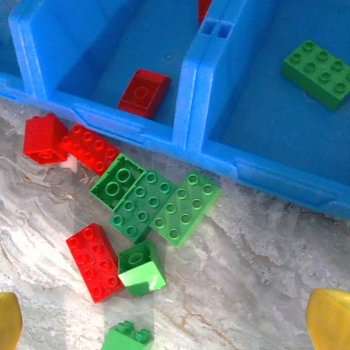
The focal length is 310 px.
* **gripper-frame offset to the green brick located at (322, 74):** 14.4 cm to the right, 4.9 cm up, 22.1 cm forward
